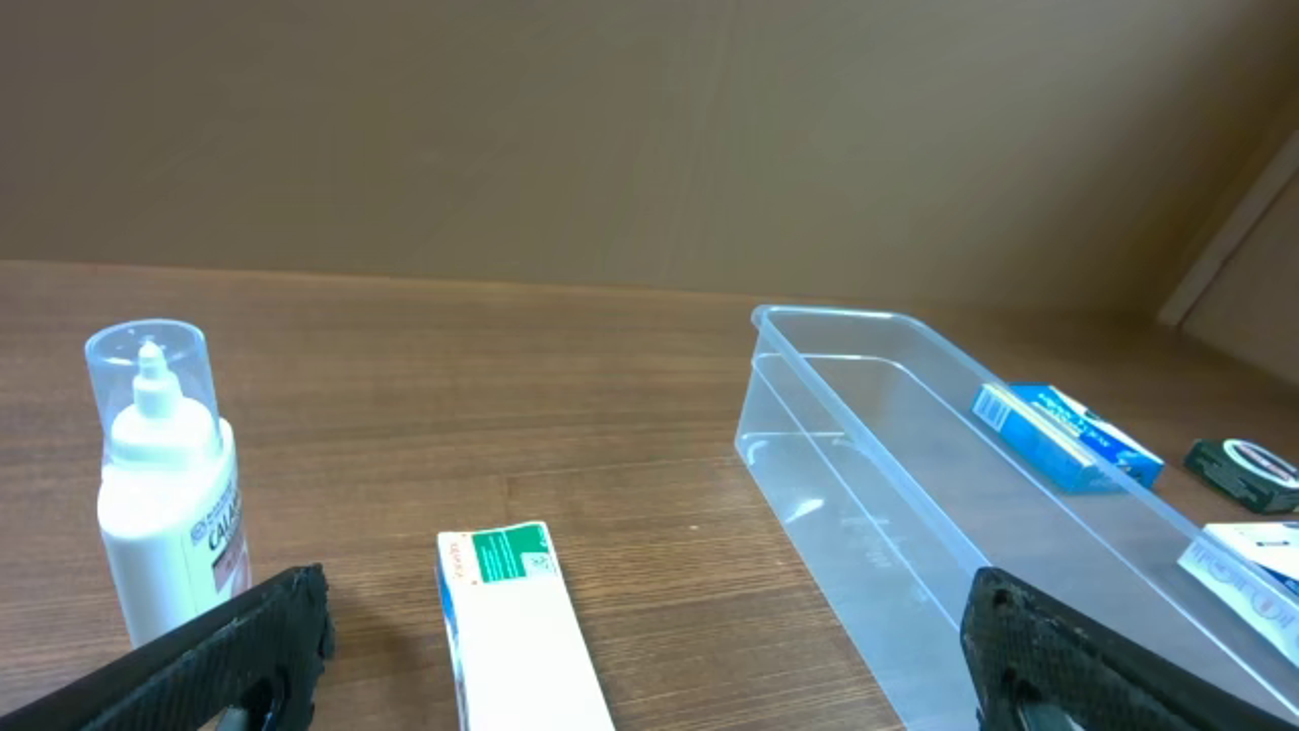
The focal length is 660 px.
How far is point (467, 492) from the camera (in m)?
0.363
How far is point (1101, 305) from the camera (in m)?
0.891
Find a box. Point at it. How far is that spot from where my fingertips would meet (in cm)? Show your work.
Where the fingertips would meet: pixel (645, 600), depth: about 9.5 cm
Box: pixel (520, 660), depth: about 24.9 cm
Ahead = object depth - fingertip depth = 24.9 - 9.5 = 15.4 cm
Right of the fingertips: about -4.9 cm
Down from the fingertips: about 7.7 cm
Straight-line distance = sqrt(ahead^2 + right^2 + down^2) = sqrt(15.4^2 + (-4.9)^2 + 7.7^2) = 17.9 cm
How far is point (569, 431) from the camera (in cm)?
43.1
